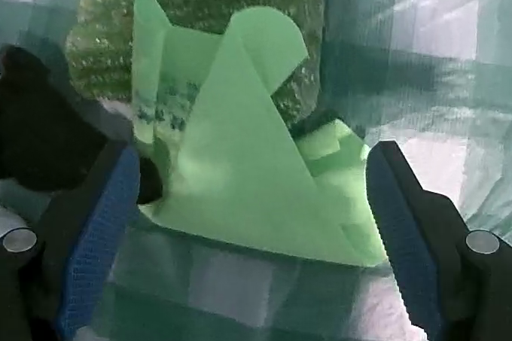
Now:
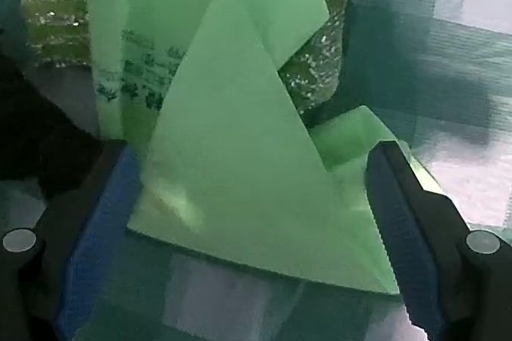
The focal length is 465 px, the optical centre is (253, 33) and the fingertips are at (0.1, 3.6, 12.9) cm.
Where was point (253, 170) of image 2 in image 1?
[256, 168]
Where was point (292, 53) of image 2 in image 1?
[281, 82]
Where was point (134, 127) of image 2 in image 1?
[162, 144]
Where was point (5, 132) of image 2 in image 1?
[59, 153]
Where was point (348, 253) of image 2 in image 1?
[333, 236]
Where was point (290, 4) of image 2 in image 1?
[278, 45]
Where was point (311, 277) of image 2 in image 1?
[305, 255]
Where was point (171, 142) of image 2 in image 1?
[190, 155]
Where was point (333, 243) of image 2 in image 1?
[321, 228]
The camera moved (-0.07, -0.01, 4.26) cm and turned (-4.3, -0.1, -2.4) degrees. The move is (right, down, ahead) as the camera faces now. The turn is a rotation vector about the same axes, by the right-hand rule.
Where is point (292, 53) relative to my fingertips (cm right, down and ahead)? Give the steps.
Same point in image 1: (281, 82)
Lens distortion: too large to triangulate
Depth: about 12.1 cm
Right of the camera = (x - centre x) * depth / focal length = (292 - 253) * 12.1 / 465 = 1.0 cm
Down from the camera = (y - centre y) * depth / focal length = (53 - 33) * 12.1 / 465 = 0.5 cm
Offset = (right, down, depth) - fingertips = (1.0, 0.5, 12.1) - (0.1, 3.6, 12.9) = (0.9, -3.1, -0.8) cm
Is that point where the fingertips would close? no
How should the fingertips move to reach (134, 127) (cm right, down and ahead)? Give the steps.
Same point in image 1: (162, 144)
Lens distortion: small
Corrected for the turn = (162, 144) rotated by (4.3, 0.1, 2.4) degrees = (160, 104)
Parallax in x = 160 - 134 = 26 px
Pixels from centre = 160 - 253 = -93 px
Depth = (focal length * move right - pixels from centre * move ahead) / parallax = (465 * (-0.07) - (-93) * 4.26) / 26 = (-32.55 - (-396.18)) / 26 = 363.63 / 26 = 14.0 cm
Right of the camera = (x - centre x) * depth / focal length = (134 - 253) * 14.0 / 465 = -3.6 cm
Down from the camera = (y - centre y) * depth / focal length = (127 - 33) * 14.0 / 465 = 2.8 cm
Offset = (right, down, depth) - fingertips = (-3.6, 2.8, 14.0) - (0.1, 3.6, 12.9) = (-3.7, -0.8, 1.1) cm
Is that point where the fingertips would close? maybe
